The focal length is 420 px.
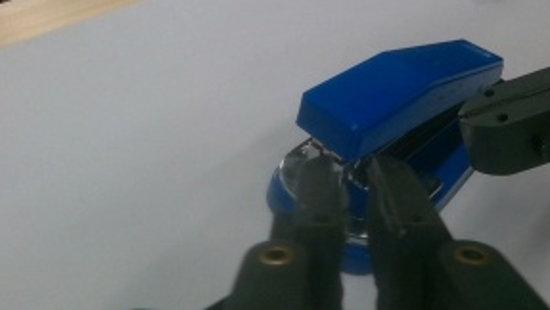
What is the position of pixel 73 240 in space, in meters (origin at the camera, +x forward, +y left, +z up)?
(0.161, 0.075, -0.032)

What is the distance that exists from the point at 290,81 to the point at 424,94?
0.102m

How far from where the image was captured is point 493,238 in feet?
0.513

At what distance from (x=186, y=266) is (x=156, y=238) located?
1.8cm

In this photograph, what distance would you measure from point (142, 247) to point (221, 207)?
33 mm

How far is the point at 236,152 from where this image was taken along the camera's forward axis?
0.625 feet

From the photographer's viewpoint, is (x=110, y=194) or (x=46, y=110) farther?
(x=46, y=110)

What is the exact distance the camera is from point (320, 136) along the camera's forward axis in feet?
0.410

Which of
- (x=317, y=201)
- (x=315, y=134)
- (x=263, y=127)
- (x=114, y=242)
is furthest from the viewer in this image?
(x=263, y=127)

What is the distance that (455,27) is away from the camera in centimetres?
26.4

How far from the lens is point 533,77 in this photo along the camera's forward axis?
118 mm

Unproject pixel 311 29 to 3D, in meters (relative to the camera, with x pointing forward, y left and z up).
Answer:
(0.261, -0.023, 0.078)

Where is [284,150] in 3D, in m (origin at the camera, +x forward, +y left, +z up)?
(0.192, -0.005, 0.002)

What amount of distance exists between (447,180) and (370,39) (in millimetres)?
122

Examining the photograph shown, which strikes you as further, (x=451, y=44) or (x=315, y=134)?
(x=451, y=44)

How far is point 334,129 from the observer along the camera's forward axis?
121 mm

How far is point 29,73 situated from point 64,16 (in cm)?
10.4

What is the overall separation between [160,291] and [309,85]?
12.9cm

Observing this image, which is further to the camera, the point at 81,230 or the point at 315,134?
the point at 81,230

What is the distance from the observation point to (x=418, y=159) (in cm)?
16.1

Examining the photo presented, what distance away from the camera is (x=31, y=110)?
0.212m

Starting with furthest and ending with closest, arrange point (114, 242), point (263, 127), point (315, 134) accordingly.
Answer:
point (263, 127) → point (114, 242) → point (315, 134)

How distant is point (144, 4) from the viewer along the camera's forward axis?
28.1cm
